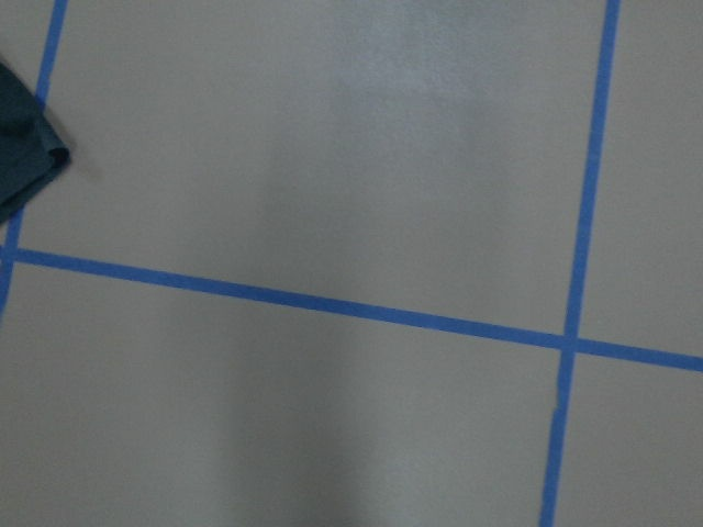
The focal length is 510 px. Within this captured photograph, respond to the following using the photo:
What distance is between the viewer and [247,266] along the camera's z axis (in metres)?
0.359

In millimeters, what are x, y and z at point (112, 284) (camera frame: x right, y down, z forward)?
(-171, 16, 361)

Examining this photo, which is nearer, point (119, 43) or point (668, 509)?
point (668, 509)

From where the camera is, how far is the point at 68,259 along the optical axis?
1.191 feet

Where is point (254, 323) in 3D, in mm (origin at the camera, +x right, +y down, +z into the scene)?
(-69, 43, 356)

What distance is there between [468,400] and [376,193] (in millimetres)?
157

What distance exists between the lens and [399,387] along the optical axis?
1.151 feet

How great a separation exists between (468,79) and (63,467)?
395 mm

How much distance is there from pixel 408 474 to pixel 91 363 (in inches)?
9.21

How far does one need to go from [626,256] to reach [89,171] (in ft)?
1.264

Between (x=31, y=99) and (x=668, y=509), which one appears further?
(x=31, y=99)

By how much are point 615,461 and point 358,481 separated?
0.575ft

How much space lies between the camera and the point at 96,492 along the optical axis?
352 mm

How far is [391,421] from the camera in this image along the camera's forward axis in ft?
1.147

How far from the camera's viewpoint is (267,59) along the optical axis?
36.8 centimetres

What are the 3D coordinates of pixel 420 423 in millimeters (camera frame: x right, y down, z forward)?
(46, 111, 349)

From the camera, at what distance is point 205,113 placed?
14.45 inches

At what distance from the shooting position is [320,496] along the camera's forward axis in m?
0.348

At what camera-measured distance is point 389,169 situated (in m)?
0.360

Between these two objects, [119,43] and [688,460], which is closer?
[688,460]

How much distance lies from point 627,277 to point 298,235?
0.757 feet
